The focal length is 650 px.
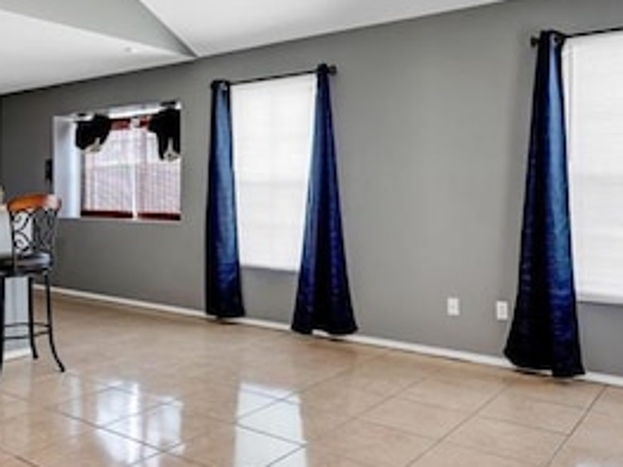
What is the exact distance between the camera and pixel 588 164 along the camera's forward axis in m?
4.15

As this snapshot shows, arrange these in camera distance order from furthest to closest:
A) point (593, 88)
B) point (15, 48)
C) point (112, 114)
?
point (112, 114)
point (15, 48)
point (593, 88)

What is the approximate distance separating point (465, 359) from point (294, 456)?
202cm

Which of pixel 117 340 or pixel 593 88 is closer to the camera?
pixel 593 88

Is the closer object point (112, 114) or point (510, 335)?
point (510, 335)

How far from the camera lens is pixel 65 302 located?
21.4 ft

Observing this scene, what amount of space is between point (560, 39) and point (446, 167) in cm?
107

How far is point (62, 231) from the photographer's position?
6882 mm

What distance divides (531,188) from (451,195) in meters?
0.58

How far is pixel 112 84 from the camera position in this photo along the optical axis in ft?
20.8

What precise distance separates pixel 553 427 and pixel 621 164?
1.62m

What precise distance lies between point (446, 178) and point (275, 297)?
178cm

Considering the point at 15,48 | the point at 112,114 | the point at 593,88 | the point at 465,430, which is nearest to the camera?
the point at 465,430

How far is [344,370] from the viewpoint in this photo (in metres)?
4.33

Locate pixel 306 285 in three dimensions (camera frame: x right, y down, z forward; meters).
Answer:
(-0.07, 0.39, 5.15)

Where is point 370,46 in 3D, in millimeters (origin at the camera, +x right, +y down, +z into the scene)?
(422, -1417, 4853)

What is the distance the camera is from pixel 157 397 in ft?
12.0

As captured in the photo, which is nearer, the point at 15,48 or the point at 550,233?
the point at 550,233

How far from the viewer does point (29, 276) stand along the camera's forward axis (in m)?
4.11

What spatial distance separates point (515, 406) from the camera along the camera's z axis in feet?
12.3

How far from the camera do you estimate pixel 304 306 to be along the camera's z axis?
517 cm

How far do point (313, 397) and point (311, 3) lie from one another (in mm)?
2712

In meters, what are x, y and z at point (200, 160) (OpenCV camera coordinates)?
(-1.04, -0.69, 5.82)
